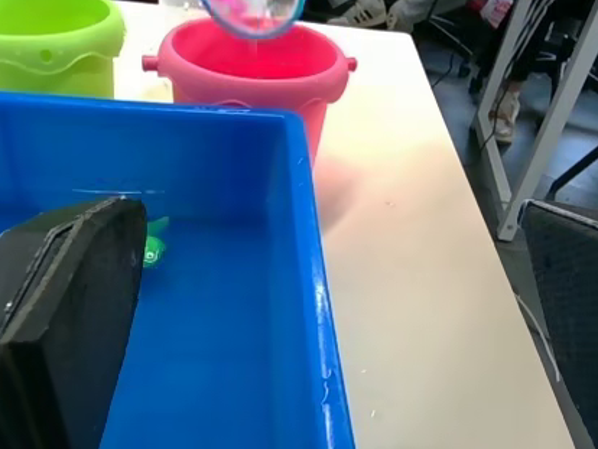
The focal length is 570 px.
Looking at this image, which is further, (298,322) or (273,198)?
(273,198)

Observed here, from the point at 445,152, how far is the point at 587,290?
397 millimetres

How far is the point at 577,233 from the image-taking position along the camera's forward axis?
0.081 meters

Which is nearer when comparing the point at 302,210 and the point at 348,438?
the point at 348,438

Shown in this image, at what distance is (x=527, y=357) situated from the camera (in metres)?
0.292

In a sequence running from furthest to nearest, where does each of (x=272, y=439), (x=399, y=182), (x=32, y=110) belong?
(x=399, y=182) > (x=32, y=110) > (x=272, y=439)

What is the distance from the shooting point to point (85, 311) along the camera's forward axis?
69 millimetres

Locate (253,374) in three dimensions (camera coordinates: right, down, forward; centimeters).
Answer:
(-2.0, 6.5, 24.3)

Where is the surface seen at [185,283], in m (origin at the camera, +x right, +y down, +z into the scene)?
(-0.057, 0.030, 0.284)

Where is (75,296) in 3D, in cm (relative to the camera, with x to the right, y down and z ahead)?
(-2.6, 0.8, 6.5)

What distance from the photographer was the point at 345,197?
39.4 cm

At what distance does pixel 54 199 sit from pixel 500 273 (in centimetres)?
26.5

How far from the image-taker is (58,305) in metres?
0.061

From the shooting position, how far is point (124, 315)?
0.085 metres

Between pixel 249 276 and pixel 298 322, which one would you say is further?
pixel 249 276

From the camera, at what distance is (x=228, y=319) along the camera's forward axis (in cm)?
26.7

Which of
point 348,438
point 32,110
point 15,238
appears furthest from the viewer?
point 32,110

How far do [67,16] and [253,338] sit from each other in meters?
0.270

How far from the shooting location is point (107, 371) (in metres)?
0.076

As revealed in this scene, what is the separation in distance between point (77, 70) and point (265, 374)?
21.0 cm

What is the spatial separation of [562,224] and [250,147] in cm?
23.1

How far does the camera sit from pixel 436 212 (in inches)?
15.45

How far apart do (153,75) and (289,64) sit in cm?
13.8
